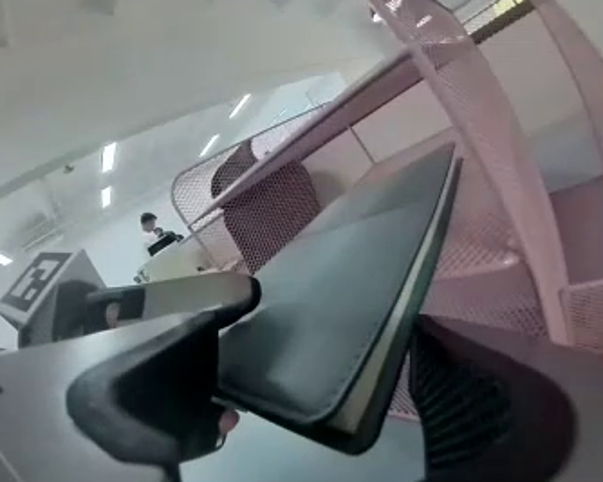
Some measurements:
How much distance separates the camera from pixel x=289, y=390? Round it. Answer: roughly 3 in
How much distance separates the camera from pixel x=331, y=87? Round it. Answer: roughly 189 in
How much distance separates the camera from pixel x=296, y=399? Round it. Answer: roughly 3 in
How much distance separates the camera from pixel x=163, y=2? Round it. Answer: roughly 88 in
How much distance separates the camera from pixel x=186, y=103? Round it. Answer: roughly 104 in
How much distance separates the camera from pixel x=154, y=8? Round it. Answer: roughly 86 in
